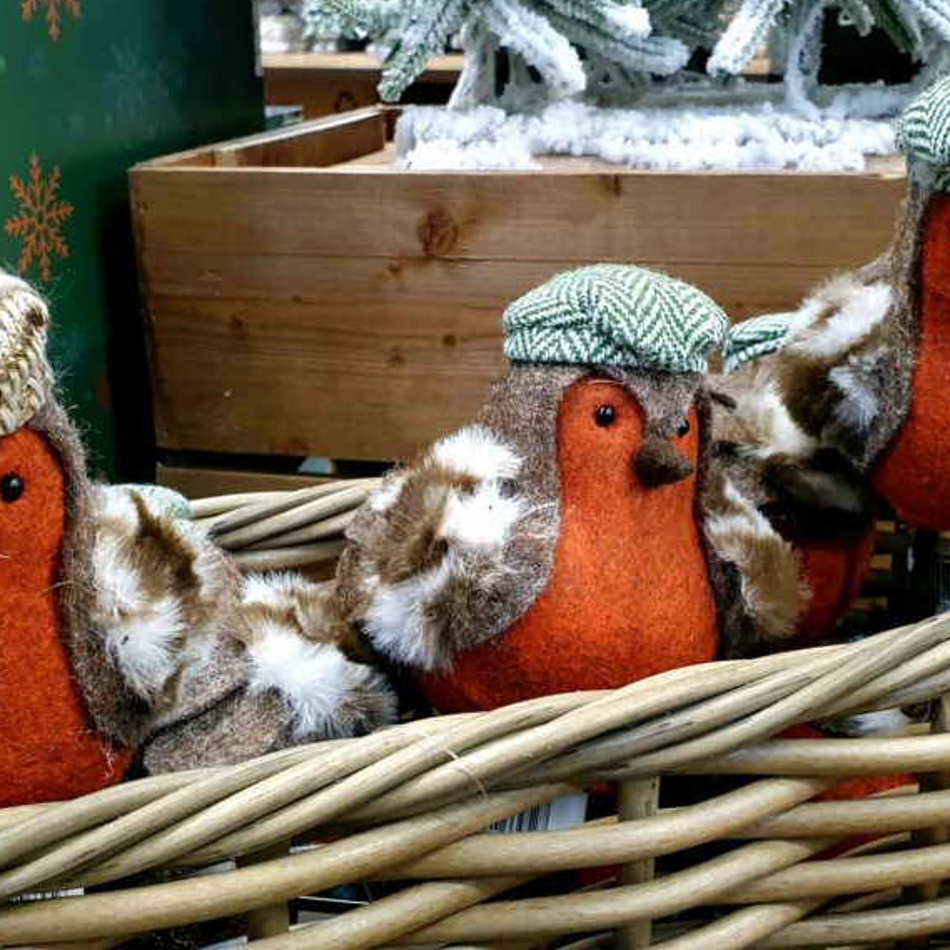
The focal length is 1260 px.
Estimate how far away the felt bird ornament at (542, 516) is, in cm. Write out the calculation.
Edge pixels: (336, 574), (803, 577)
Physical size ≈ 18.1 cm
Size in pixels = √((803 − 336)² + (577 − 574)²) = 467 px
Distance from the camera = focal length × physical size / size in pixels = 1260 × 18.1 / 467 = 48.8 cm
